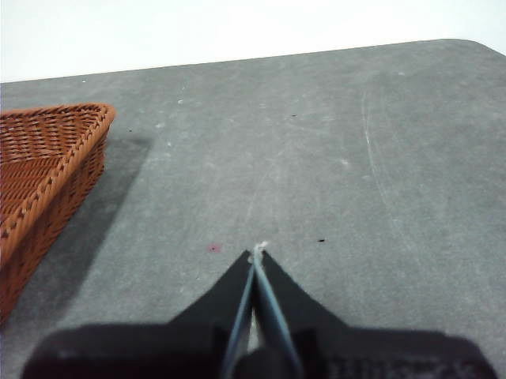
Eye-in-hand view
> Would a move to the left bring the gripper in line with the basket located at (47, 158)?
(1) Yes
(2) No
(1) Yes
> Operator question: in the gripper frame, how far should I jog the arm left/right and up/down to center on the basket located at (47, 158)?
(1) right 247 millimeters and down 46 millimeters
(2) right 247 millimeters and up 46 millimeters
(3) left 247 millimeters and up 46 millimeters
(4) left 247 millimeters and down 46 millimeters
(4) left 247 millimeters and down 46 millimeters
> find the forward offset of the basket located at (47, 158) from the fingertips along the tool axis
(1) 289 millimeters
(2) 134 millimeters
(1) 289 millimeters
